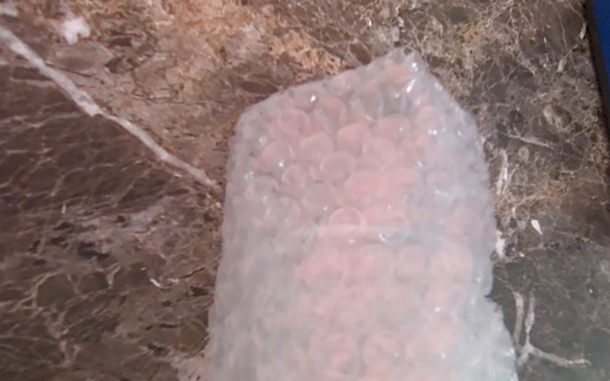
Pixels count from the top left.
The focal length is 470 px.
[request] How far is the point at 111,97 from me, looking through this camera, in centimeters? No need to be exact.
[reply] 16 centimeters
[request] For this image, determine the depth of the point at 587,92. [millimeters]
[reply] 278 millimeters
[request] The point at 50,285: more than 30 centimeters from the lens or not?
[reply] Nope
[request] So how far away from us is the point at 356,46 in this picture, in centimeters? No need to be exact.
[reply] 21 centimeters
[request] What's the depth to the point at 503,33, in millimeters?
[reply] 258 millimeters
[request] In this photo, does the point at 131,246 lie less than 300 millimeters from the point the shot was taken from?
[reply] Yep
